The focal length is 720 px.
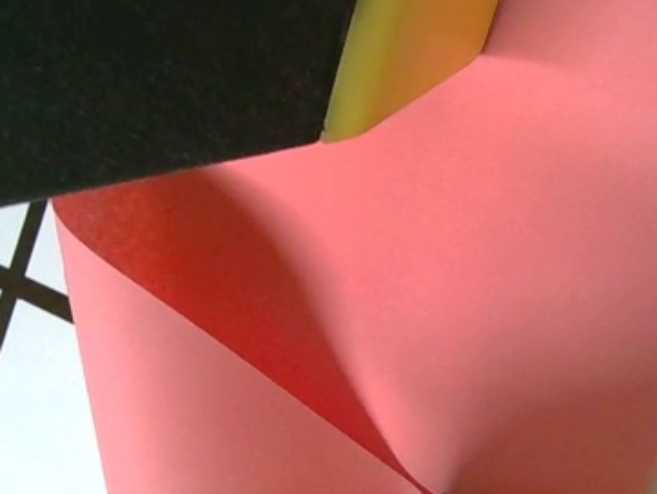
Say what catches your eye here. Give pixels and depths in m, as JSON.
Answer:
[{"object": "paper", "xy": [608, 198], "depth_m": 0.088}]

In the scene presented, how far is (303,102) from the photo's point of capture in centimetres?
6.6

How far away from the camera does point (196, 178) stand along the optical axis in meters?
0.12

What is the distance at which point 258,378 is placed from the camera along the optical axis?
0.351 feet

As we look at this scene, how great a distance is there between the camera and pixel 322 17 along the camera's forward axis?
2.49 inches

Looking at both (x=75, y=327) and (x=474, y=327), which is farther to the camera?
(x=75, y=327)

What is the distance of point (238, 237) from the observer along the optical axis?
111 mm

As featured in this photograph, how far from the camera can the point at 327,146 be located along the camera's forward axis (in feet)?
0.35

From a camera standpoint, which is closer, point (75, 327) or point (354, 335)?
point (354, 335)

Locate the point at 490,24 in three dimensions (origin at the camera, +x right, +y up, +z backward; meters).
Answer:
(0.023, 0.031, -0.098)

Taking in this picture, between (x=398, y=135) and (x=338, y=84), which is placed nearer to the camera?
(x=338, y=84)

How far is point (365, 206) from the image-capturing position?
10.2cm

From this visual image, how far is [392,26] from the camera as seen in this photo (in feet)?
0.22

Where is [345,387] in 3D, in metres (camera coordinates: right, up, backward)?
(0.003, -0.020, -0.100)

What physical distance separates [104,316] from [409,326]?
0.05 meters

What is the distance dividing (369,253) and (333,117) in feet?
0.12

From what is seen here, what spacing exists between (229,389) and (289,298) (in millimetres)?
17
